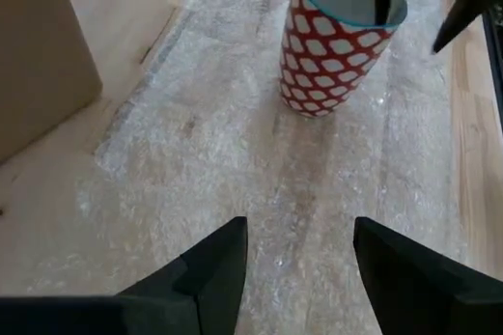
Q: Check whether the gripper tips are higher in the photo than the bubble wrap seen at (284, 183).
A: No.
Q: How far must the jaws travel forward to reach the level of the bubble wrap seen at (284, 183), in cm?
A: The forward distance from the fingertips along the gripper's pointing direction to the bubble wrap seen at (284, 183) is 13.5 cm.
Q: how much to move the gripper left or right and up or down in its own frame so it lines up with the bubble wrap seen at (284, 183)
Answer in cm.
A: Aligning the claw with the bubble wrap seen at (284, 183) in gripper coordinates takes 0.5 cm left and 3.5 cm down.
